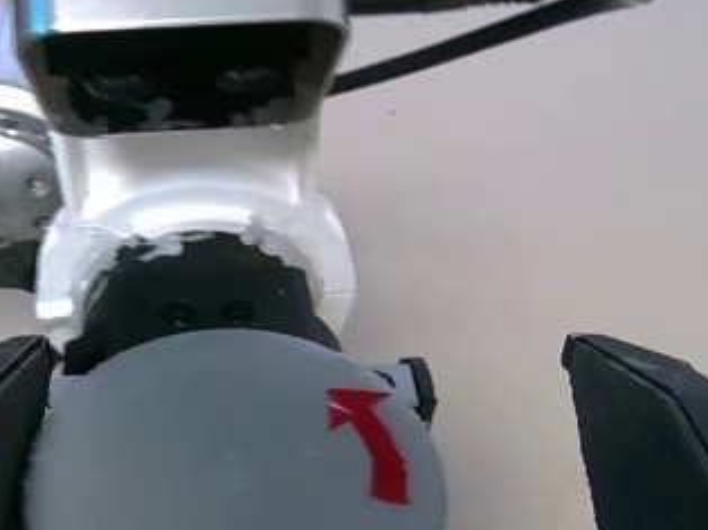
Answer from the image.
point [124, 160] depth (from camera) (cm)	17
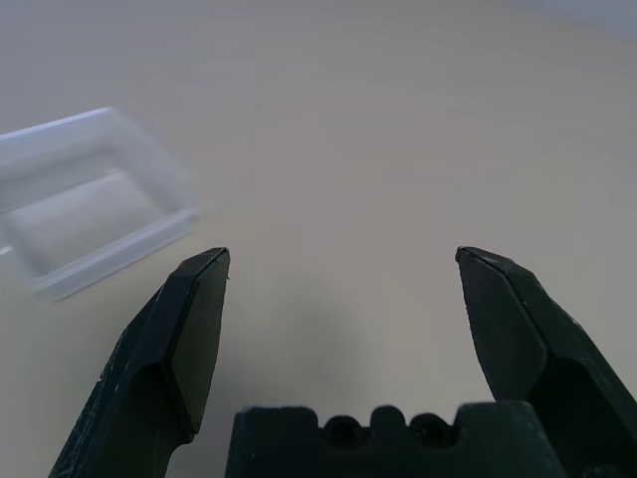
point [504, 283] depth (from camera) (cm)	10
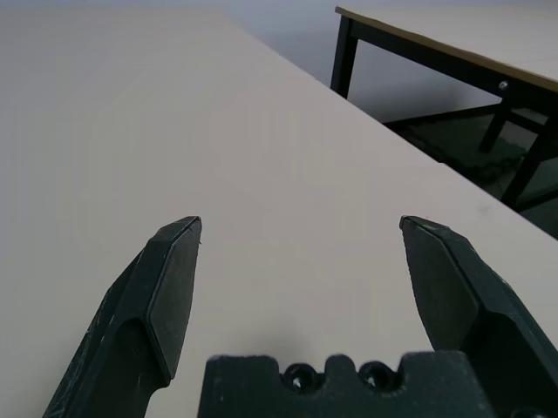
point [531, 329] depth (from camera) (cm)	7
